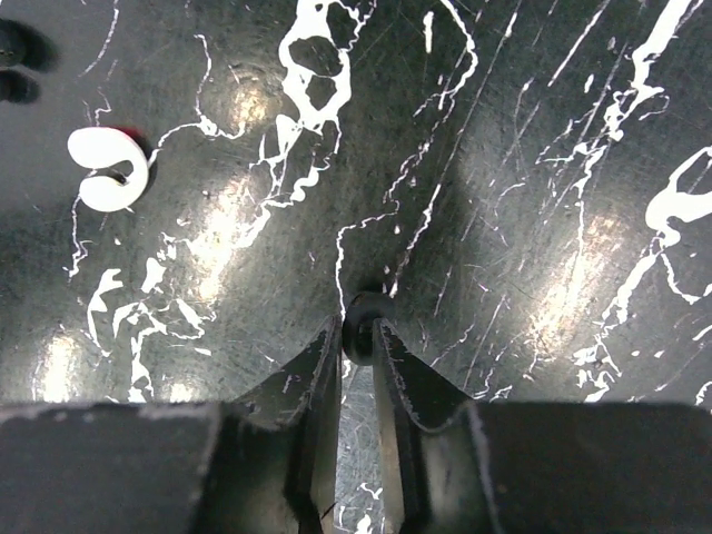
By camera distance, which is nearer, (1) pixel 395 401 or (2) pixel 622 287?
(1) pixel 395 401

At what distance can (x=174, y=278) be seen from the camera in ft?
0.543

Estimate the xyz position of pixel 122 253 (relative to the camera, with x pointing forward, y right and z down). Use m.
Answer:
(0.164, -0.090, -0.007)

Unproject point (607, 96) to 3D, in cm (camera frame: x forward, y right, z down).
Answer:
(13.4, 7.7, -5.5)

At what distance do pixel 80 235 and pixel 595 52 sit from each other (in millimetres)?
188

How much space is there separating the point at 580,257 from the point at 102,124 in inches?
6.77

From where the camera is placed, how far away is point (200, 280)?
0.541 ft

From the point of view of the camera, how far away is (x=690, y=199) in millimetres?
141

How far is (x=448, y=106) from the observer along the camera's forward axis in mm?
139

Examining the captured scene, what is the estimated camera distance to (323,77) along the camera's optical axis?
0.457 feet

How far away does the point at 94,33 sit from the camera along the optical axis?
14.1cm

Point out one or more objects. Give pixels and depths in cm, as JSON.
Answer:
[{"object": "white curled bud", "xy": [107, 169], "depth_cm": 15.3}]

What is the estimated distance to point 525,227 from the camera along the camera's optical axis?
0.487ft

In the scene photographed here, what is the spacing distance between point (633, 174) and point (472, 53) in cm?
6.5

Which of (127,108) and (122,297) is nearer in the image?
(127,108)

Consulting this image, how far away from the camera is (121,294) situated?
0.556 ft

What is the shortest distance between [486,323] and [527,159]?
0.194 feet
